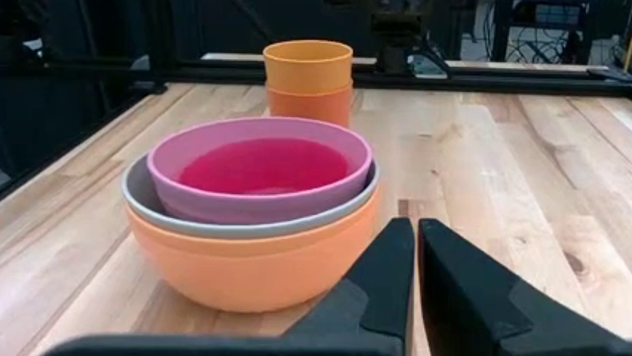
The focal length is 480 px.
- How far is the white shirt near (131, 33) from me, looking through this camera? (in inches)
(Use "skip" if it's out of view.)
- skip
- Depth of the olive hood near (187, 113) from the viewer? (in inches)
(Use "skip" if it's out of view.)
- skip
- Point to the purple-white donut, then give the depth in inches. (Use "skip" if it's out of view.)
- skip
